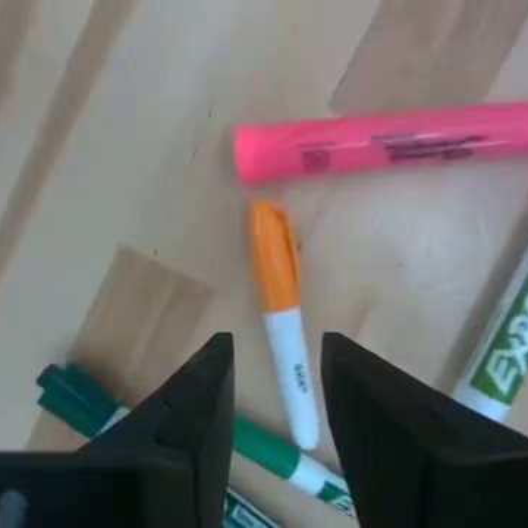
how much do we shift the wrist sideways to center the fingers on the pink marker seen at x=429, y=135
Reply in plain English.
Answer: 1.9 inches right, approximately.
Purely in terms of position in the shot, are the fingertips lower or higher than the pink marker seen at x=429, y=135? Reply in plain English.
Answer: In the shot, the fingertips appear lower than the pink marker seen at x=429, y=135.
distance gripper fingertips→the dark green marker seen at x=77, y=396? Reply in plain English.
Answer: Estimated at 3.3 inches.
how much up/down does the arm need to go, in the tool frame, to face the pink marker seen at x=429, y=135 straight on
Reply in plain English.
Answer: Just 1.7 inches up.
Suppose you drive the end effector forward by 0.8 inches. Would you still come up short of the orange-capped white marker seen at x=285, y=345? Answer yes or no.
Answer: Yes.
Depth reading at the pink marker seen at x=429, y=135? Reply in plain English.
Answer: I'd estimate 5.7 inches.
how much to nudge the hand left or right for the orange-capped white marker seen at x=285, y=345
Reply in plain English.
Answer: 0.3 inches right, more or less.
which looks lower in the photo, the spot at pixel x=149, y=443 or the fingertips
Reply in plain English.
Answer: The spot at pixel x=149, y=443 is lower in the photo.
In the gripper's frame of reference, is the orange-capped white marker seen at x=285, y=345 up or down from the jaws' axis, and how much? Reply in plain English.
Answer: Go 1.0 inches down.
